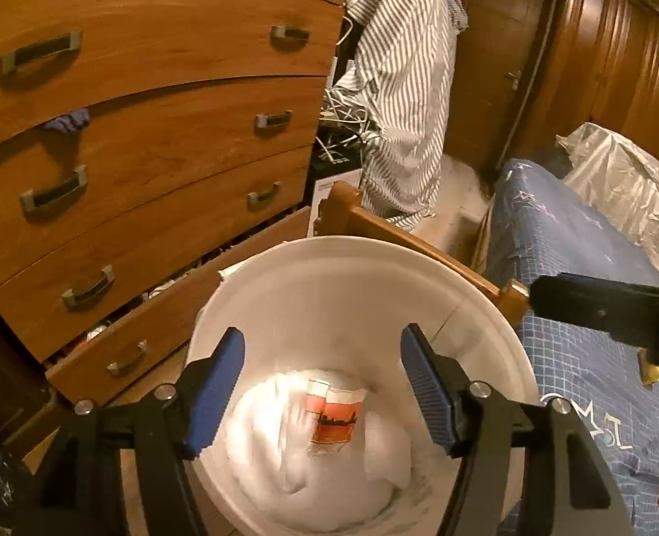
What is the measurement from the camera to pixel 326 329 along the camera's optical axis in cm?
29.4

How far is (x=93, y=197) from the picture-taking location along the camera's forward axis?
308 millimetres

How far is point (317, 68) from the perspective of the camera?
1.789ft

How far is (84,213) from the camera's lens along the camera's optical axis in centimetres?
30.7

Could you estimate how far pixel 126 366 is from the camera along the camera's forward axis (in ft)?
1.576

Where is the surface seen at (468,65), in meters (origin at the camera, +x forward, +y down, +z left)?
(1.824, -1.636, -1.145)

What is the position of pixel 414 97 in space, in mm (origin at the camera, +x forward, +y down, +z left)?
(1006, -670, -338)

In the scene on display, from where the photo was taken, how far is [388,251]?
25.4 cm

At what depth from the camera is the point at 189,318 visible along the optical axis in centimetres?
61.9

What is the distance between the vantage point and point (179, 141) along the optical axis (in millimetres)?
392

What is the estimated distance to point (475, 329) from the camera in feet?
0.750

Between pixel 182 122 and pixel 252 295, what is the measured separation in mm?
333

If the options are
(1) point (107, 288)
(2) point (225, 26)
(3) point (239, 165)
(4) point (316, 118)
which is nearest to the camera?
(2) point (225, 26)

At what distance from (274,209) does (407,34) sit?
875mm

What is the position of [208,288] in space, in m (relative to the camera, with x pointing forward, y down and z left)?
(0.631, 0.046, 0.271)

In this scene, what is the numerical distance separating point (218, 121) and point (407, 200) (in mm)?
956

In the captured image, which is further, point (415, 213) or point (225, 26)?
point (415, 213)

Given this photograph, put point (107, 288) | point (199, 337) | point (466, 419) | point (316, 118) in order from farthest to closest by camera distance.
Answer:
point (316, 118), point (107, 288), point (199, 337), point (466, 419)

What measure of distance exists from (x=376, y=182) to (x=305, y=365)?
0.822 m

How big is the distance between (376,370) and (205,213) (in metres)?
0.427

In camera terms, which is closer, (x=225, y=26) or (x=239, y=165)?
(x=225, y=26)

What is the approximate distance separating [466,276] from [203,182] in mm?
449

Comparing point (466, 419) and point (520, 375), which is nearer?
point (466, 419)
